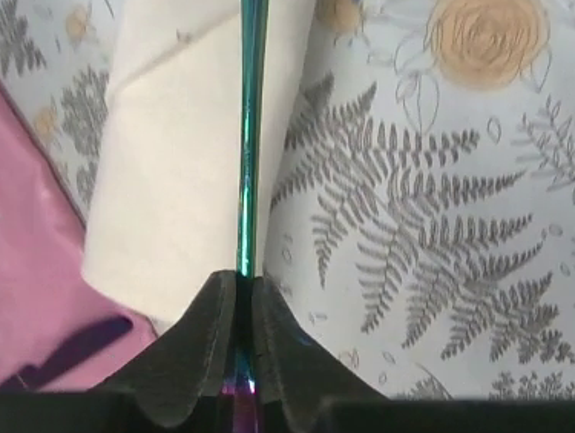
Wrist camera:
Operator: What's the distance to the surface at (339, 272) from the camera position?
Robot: 28.2 cm
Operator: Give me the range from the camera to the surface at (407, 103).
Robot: 24.6 cm
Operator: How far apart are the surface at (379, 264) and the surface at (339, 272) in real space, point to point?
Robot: 2.0 cm
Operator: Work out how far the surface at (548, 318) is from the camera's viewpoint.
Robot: 25.3 cm
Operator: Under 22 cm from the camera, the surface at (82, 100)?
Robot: no
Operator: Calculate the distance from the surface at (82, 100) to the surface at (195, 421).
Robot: 27.2 cm
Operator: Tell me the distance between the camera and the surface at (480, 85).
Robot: 23.4 cm
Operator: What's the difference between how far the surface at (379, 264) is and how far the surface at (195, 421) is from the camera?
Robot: 20.9 cm
